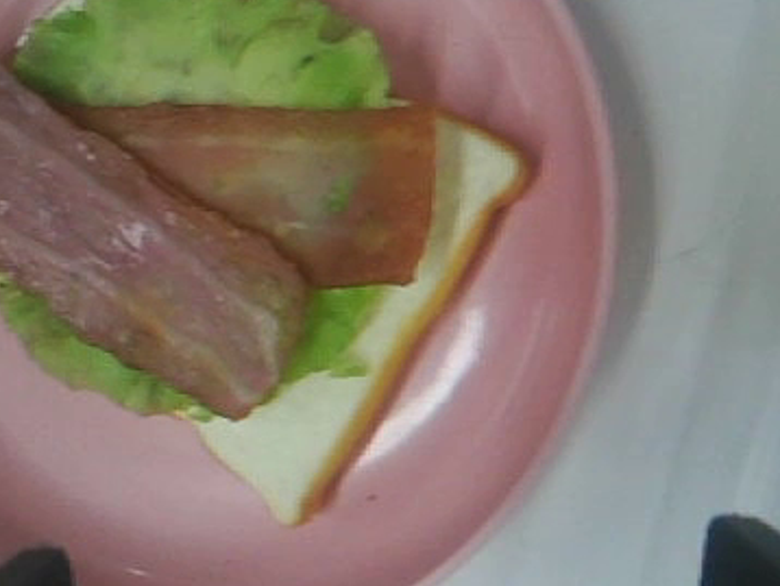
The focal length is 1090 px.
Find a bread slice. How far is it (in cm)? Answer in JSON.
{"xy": [290, 449], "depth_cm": 27.2}
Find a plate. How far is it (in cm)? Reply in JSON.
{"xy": [5, 460], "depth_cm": 30.5}
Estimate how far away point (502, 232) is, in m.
0.278
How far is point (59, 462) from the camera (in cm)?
30.5
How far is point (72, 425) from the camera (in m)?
0.305
